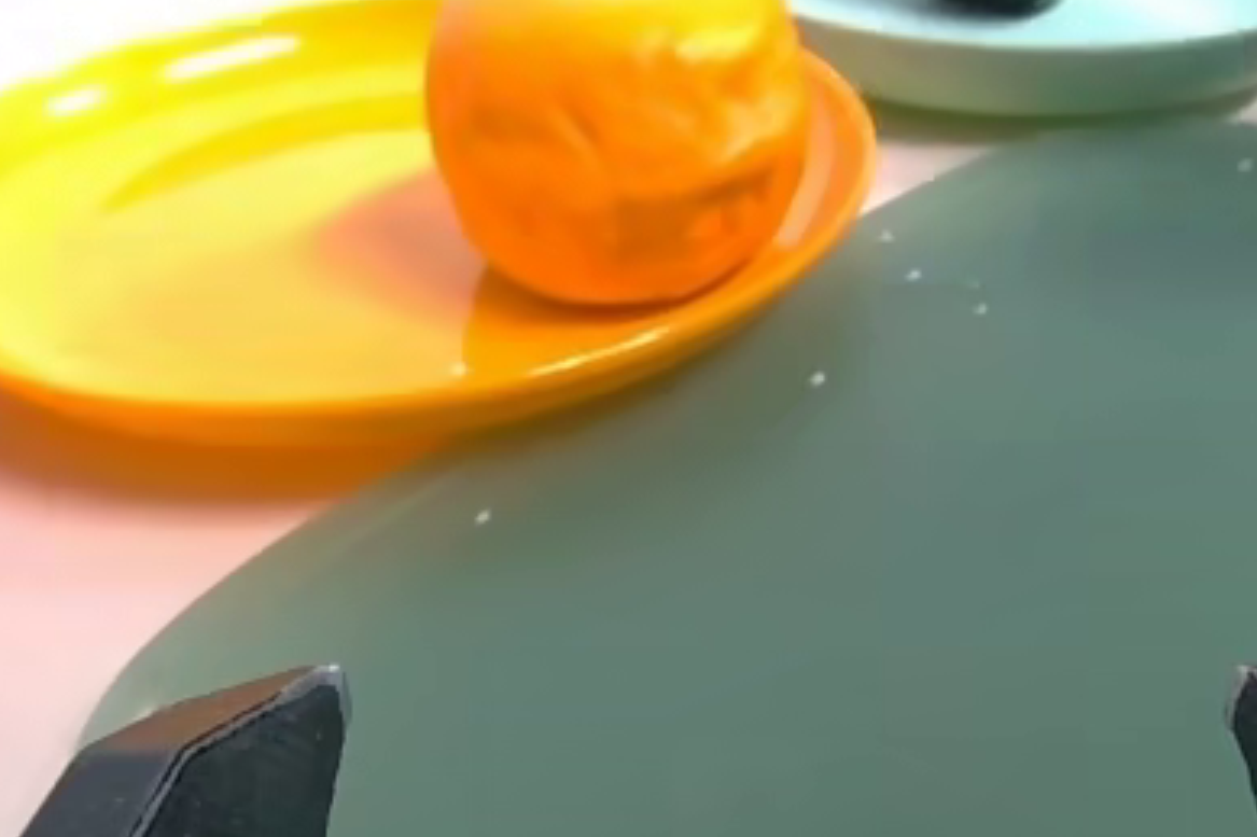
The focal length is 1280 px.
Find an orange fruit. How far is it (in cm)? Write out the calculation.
Position in the image: (615, 85)
Edges: (430, 140), (809, 102)
Apparent size = sqrt((809 - 430)**2 + (140 - 102)**2) = 381 px
Physical size ~ 6.8 cm
Depth = focal length * physical size / apparent size = 1280 * 6.8 / 381 = 22.8 cm
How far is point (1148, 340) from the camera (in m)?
0.23
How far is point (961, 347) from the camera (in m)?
0.23
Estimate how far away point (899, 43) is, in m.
0.29
